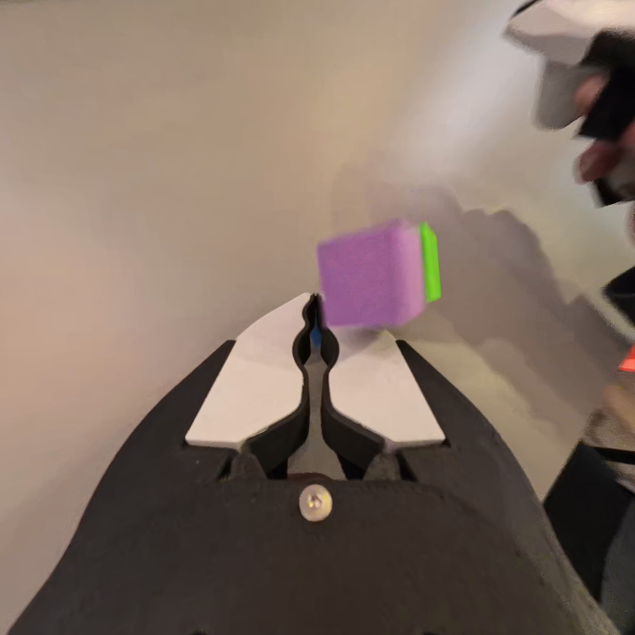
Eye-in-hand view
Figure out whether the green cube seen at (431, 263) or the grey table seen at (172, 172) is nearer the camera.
The green cube is nearer.
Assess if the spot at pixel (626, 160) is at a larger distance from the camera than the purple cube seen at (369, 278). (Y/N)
Y
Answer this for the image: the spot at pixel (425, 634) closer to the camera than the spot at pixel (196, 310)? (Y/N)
Y
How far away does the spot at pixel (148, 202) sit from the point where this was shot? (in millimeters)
Somewhere near 170 millimetres.
